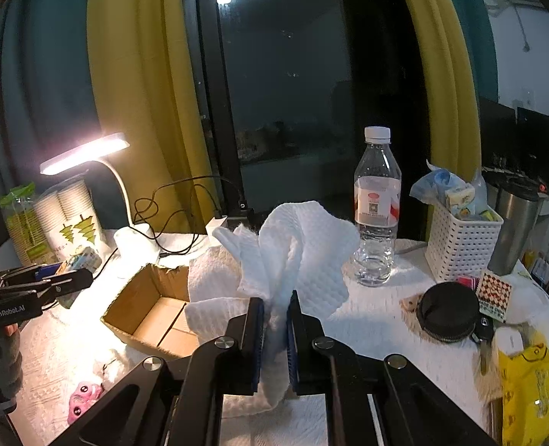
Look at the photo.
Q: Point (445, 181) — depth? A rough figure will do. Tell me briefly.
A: Close to 11 inches.
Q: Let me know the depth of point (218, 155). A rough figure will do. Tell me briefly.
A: 30 inches.
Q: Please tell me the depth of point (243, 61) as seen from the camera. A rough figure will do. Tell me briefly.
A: Roughly 25 inches from the viewpoint.
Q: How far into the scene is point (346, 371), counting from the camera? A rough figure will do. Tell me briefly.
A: About 2 inches from the camera.
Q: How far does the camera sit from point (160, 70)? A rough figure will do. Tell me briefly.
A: Looks like 19 inches.
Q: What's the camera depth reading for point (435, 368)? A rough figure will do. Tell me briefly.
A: Somewhere near 7 inches.
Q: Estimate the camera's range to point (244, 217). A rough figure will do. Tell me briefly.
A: Roughly 15 inches from the viewpoint.
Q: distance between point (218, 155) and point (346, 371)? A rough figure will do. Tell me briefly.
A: 30 inches
